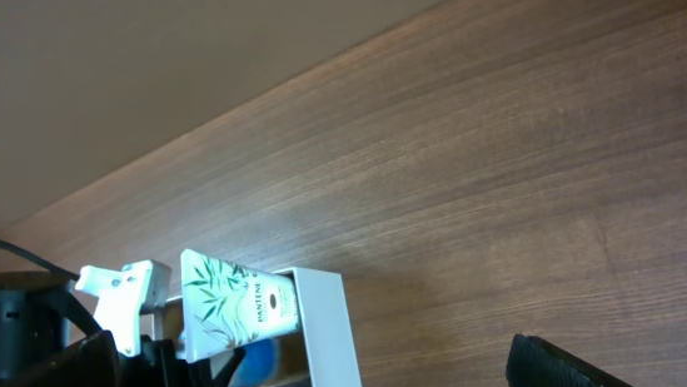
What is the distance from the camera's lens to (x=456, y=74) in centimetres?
45.9

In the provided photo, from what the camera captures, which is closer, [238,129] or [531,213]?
[531,213]

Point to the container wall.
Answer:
(325, 342)

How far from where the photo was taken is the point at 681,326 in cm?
33.1

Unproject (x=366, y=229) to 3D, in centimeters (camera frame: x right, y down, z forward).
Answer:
(2.5, 4.1, 45.9)

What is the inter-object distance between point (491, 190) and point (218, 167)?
0.36 m

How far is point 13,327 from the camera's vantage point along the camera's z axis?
0.718 ft

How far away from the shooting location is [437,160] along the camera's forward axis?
17.52 inches

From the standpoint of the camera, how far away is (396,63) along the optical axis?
1.621 ft

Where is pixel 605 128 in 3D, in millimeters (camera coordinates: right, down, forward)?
(242, -60, 387)

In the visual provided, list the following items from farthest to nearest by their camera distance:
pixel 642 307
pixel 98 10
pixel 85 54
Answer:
pixel 85 54 > pixel 98 10 > pixel 642 307

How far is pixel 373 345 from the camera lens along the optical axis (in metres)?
0.42

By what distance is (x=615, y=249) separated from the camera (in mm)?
361

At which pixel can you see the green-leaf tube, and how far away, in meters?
(227, 307), 0.292 meters

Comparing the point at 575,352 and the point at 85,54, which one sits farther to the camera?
the point at 85,54

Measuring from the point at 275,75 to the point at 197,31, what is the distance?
122 millimetres

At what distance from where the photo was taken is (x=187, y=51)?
471mm

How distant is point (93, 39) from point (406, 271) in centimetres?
41.7

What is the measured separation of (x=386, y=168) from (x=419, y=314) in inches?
6.43
